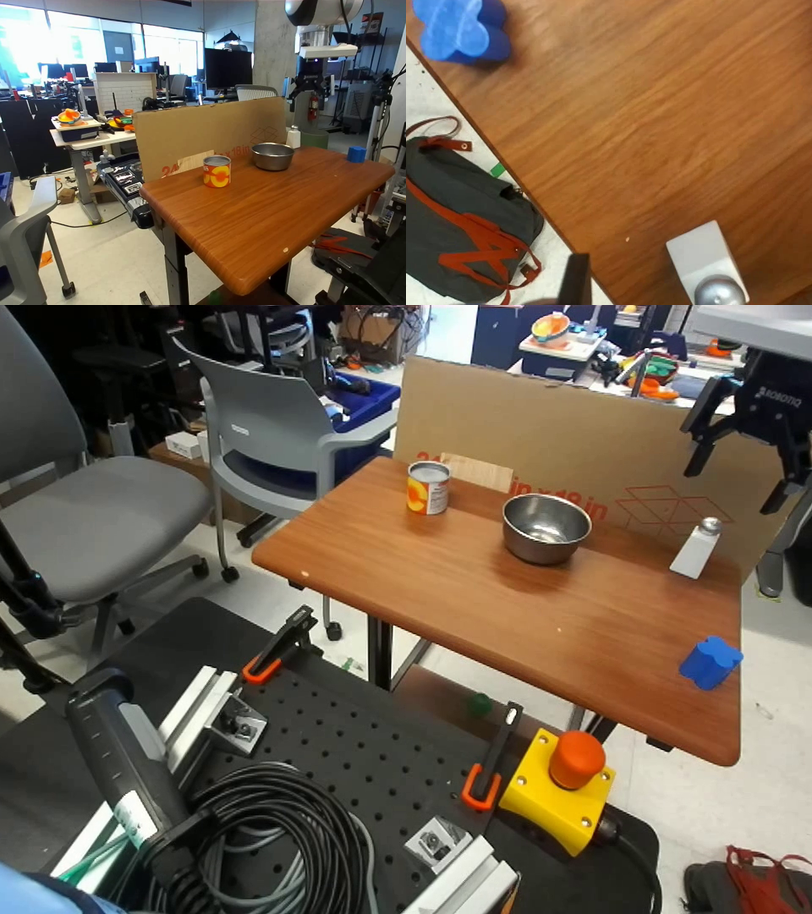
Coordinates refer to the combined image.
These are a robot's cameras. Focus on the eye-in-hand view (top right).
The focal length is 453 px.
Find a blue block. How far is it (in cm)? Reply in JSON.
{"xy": [464, 26], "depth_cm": 22.6}
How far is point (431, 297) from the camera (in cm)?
108.4
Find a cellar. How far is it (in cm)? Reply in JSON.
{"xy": [706, 255], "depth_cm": 26.9}
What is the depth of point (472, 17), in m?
0.224
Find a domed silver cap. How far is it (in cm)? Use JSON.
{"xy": [720, 300], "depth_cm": 23.9}
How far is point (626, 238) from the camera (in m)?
0.298
